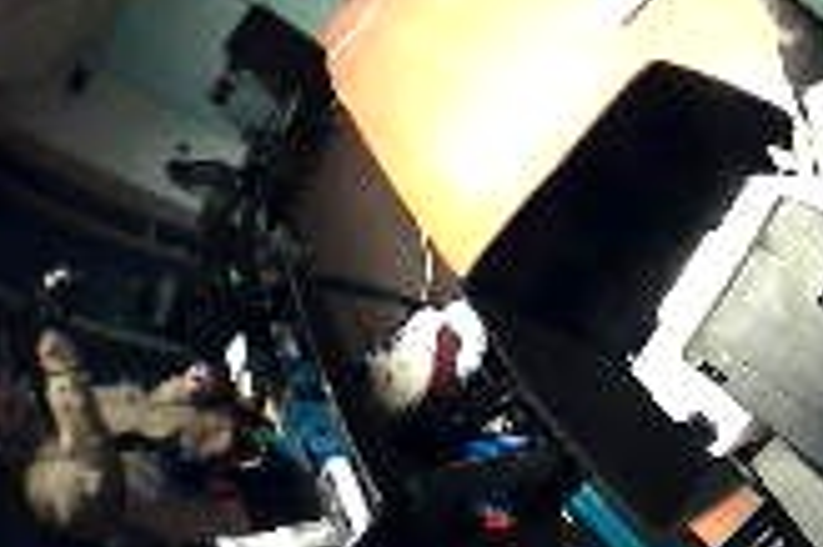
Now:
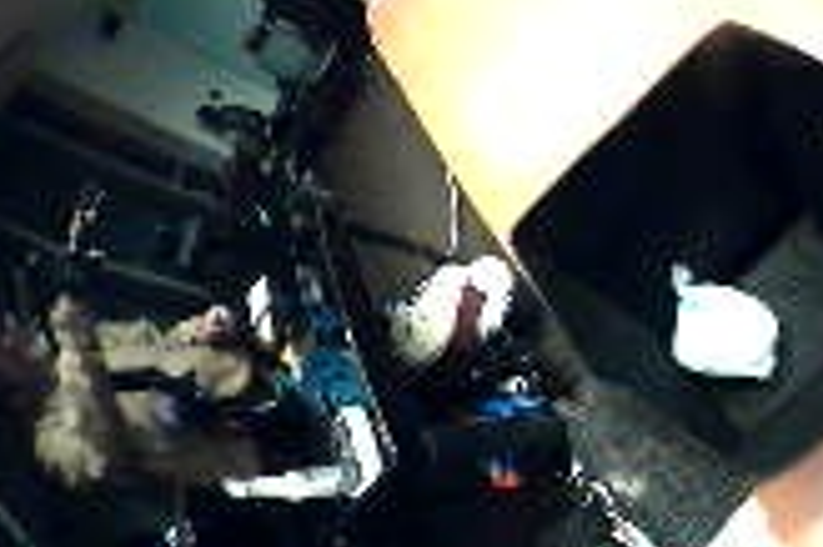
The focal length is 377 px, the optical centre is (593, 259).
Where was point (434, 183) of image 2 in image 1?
[398, 231]
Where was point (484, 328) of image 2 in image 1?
[463, 371]
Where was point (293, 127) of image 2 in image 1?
[260, 180]
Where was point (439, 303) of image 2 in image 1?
[415, 349]
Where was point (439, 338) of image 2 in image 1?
[418, 384]
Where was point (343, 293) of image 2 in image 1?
[318, 346]
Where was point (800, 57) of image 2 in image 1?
[725, 92]
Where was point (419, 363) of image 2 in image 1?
[400, 410]
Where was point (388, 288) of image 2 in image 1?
[364, 337]
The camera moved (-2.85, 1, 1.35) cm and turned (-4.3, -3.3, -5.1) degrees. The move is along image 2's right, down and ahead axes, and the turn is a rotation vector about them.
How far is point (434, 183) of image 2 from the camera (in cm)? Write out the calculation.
Same point in image 1: (398, 231)
Lens distortion: too large to triangulate
Depth by eye ≈ 221.1 cm
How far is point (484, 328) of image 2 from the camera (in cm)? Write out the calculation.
Same point in image 1: (463, 371)
Lens distortion: small
Corrected for the turn = (463, 371) rotated by (4.3, 3.3, 5.1) degrees = (481, 329)
Shift in x = 481 - 484 = -3 px, too small to triangulate
Depth by eye ≈ 130.7 cm
